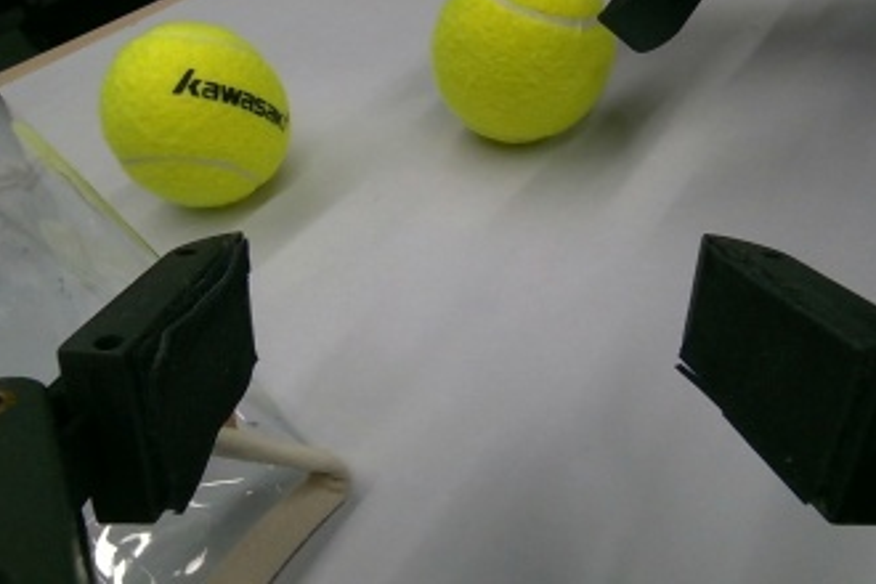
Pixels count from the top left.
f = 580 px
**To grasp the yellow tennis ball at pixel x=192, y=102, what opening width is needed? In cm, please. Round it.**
6

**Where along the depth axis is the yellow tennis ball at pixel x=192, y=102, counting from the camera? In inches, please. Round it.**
7

